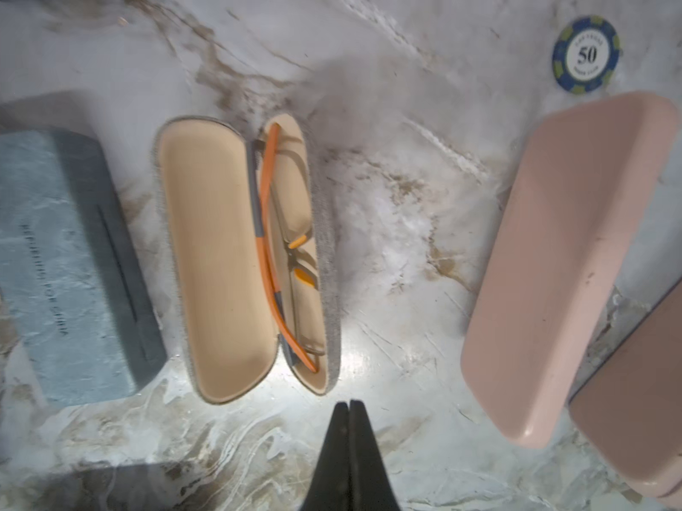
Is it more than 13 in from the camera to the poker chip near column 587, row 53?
no
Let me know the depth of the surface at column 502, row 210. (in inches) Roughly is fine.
approx. 8 in
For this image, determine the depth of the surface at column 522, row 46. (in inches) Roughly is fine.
approx. 7 in
